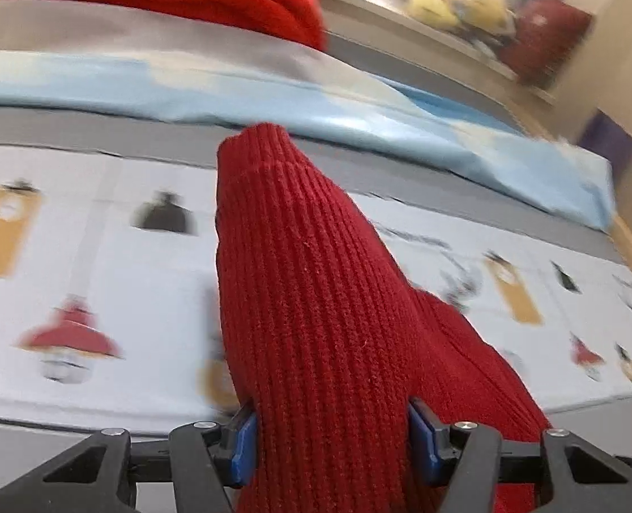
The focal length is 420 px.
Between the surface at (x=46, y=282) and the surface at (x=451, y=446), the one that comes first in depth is the surface at (x=451, y=446).
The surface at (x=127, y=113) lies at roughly 50.2 cm from the camera.
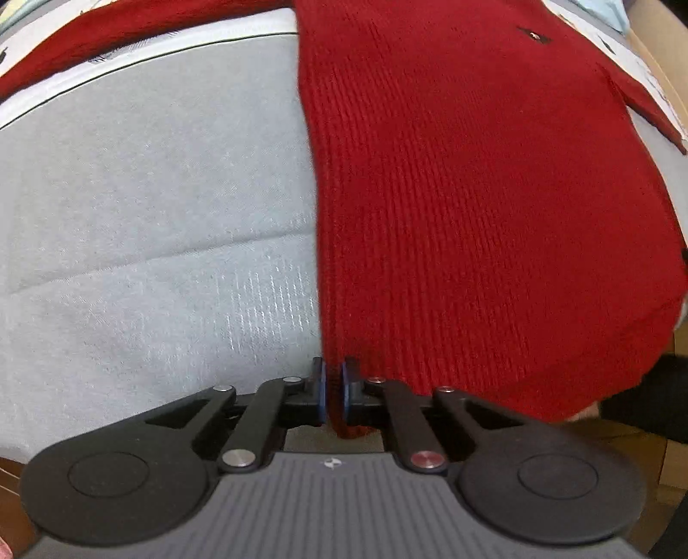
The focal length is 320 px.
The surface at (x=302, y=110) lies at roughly 18.9 cm from the camera.
